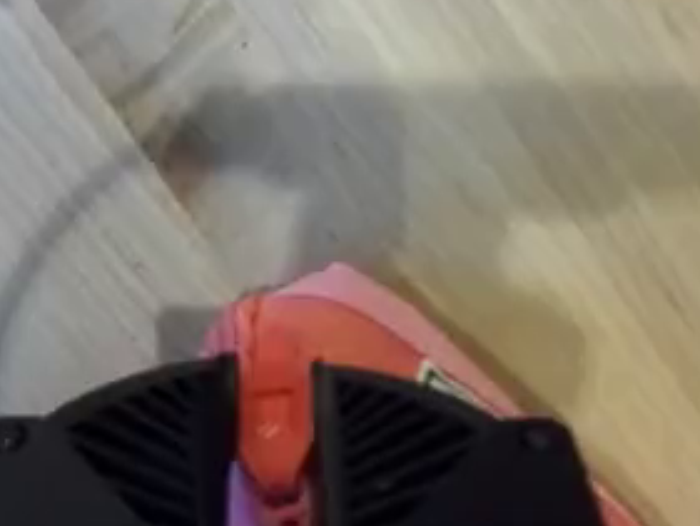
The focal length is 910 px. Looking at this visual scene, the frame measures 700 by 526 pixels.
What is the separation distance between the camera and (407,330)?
0.231 meters

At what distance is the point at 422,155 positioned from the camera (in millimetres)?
268

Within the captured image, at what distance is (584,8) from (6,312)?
0.190 meters

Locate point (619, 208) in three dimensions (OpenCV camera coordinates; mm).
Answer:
(77, -16, 273)

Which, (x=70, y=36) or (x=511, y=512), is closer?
(x=511, y=512)

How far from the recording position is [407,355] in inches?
8.87

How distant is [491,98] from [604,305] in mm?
69

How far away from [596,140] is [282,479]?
0.466 ft

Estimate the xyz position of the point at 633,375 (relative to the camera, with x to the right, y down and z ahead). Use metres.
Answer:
(0.084, 0.034, 0.279)

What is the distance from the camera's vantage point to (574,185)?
0.271 m

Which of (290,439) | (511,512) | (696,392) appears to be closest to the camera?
(511,512)

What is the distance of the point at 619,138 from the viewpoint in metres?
0.270

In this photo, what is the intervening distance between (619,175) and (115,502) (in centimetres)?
18.4

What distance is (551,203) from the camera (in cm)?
27.2

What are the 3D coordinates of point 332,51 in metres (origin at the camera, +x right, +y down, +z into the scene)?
(-0.005, -0.060, 0.264)

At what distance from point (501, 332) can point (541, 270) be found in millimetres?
22

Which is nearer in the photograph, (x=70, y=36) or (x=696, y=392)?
(x=70, y=36)

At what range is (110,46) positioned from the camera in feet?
0.854

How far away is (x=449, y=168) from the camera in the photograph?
26.9cm

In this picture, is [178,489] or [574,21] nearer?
[178,489]

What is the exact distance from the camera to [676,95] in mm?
270

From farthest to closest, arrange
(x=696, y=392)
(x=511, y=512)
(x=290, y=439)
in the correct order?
1. (x=696, y=392)
2. (x=290, y=439)
3. (x=511, y=512)

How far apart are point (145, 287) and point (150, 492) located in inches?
4.95
